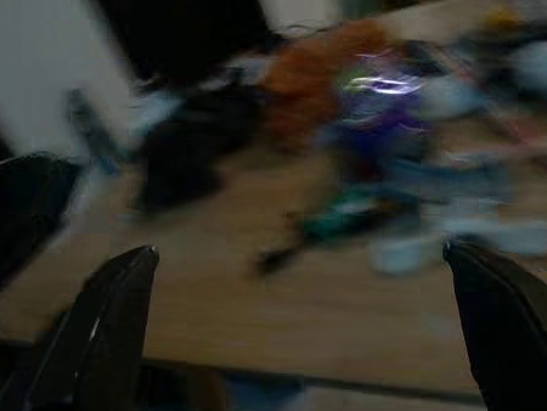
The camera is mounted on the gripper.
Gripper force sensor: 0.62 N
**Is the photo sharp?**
No, it is dim and quite blurry.

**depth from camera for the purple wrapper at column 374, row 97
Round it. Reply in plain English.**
39 centimeters.

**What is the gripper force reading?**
0.62 N

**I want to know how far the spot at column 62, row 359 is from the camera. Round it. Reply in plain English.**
The depth is 7 centimeters.

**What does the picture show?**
A blurry, dim view between two dark gripper fingers of a wooden table cluttered with assorted items, including a shiny purple one and an orange-brown one.

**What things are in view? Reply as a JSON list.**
["wooden table", "gripper fingers", "shiny purple item", "orange-brown item", "dark green item with a black end", "black items", "pale items"]

